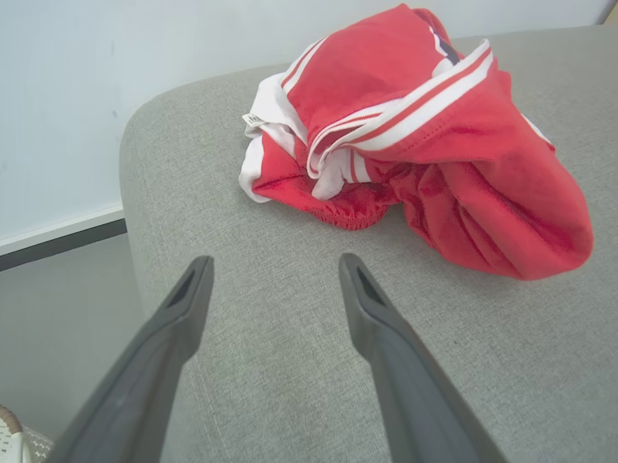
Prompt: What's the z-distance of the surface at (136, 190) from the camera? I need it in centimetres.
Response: 29.3 cm.

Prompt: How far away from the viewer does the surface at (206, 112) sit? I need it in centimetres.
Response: 32.7 cm.

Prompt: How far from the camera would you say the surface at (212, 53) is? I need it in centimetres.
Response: 49.0 cm.

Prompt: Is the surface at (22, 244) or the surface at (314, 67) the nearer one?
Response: The surface at (314, 67).

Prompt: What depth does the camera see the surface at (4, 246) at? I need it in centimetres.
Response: 50.6 cm.

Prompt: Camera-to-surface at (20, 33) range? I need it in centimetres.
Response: 36.0 cm.

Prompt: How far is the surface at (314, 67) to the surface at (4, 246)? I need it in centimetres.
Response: 63.3 cm.

